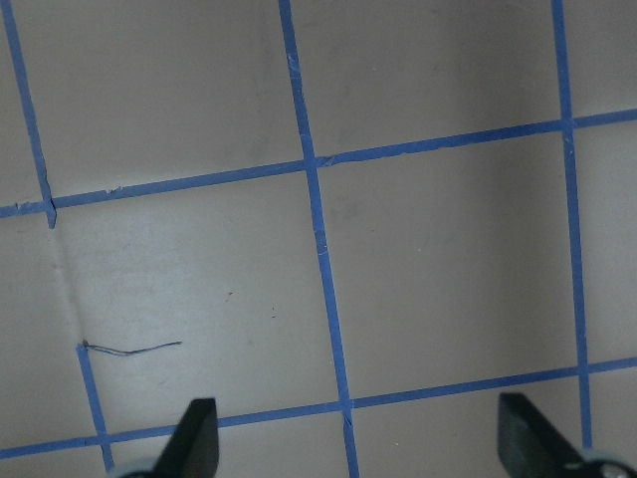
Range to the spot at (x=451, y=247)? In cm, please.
44.2cm
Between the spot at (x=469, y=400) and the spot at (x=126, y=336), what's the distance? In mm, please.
347mm
